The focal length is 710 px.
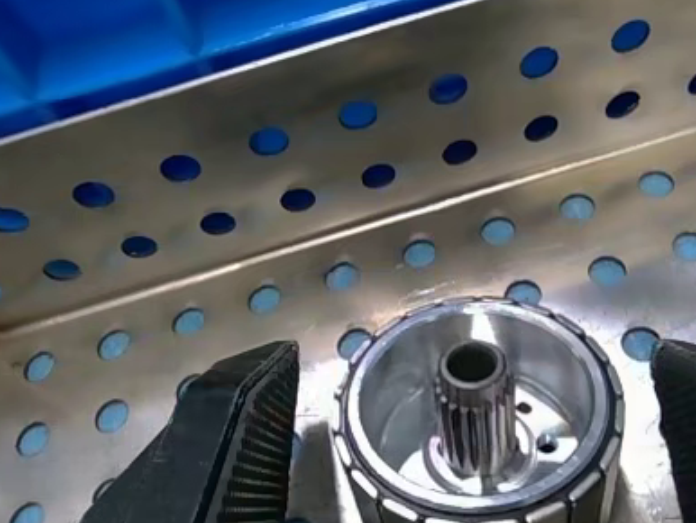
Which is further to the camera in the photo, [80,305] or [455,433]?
[80,305]

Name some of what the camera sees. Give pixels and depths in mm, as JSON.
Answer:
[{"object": "metal rollers", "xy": [478, 453], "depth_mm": 84}]

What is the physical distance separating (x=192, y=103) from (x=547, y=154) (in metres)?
0.065

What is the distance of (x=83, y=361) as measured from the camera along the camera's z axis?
5.22 inches

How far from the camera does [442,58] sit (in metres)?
0.112

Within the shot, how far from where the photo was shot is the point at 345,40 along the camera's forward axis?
10.6 cm

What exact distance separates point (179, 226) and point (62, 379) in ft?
0.117

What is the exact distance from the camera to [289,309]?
5.16 inches

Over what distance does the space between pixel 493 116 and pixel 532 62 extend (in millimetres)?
12

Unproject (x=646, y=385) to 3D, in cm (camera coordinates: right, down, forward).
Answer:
(4.8, 2.0, 10.9)

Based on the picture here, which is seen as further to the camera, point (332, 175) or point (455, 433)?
point (332, 175)

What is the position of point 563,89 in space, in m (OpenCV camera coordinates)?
(0.037, -0.029, 0.121)

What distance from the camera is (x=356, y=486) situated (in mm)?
87

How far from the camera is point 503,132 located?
126 millimetres

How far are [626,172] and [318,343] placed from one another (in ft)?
0.218

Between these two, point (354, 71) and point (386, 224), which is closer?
point (354, 71)

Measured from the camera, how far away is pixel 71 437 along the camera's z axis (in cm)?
12.4

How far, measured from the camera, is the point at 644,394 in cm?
10.8
